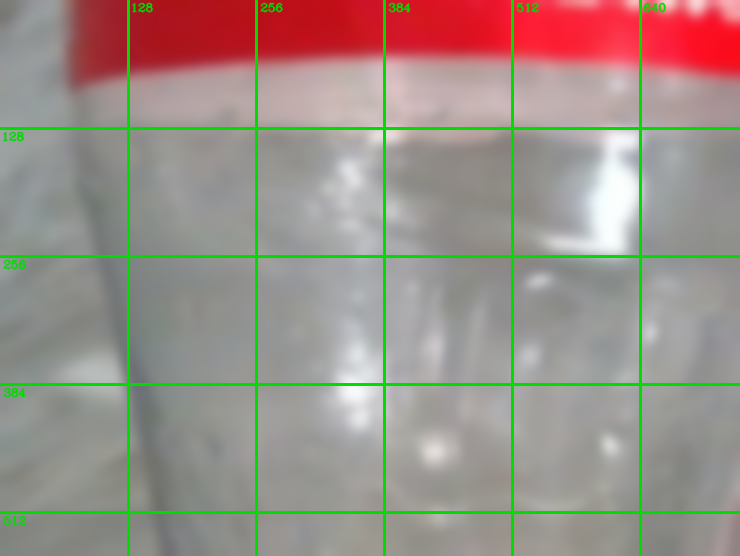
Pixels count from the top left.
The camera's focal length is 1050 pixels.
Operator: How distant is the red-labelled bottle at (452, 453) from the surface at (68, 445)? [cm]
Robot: 22.1
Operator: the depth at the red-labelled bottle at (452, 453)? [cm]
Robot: 6.0
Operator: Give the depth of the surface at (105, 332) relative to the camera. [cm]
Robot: 27.6
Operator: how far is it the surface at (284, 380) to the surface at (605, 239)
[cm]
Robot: 2.0
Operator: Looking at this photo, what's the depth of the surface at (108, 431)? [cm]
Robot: 26.5
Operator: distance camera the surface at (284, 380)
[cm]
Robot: 6.1
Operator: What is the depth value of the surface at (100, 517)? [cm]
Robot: 25.6
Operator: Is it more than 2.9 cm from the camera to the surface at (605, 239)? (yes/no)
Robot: yes
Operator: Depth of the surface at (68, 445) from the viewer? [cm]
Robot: 26.3
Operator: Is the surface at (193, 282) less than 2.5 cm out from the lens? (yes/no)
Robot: no
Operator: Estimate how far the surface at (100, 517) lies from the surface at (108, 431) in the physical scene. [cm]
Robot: 2.2
